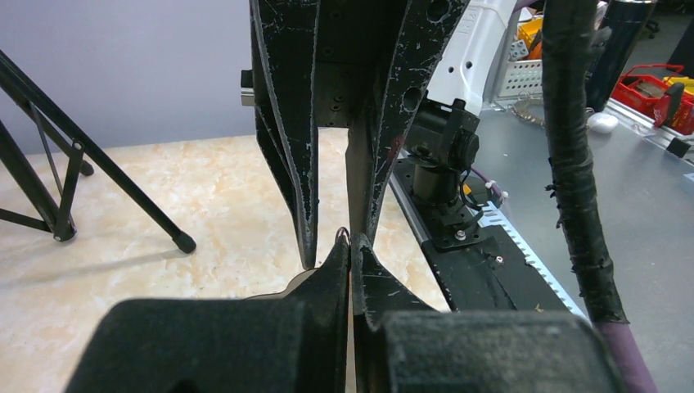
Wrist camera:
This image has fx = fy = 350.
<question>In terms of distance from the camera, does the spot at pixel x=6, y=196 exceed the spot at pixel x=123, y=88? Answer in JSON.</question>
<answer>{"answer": false}</answer>
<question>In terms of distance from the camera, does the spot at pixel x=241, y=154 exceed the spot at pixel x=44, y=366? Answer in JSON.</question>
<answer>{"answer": true}</answer>
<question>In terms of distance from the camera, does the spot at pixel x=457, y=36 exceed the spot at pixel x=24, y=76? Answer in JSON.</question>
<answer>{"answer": true}</answer>
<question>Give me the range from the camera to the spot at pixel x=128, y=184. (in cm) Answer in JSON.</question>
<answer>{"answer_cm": 37.2}</answer>
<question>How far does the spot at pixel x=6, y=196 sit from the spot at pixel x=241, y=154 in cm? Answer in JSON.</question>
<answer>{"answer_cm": 33.6}</answer>
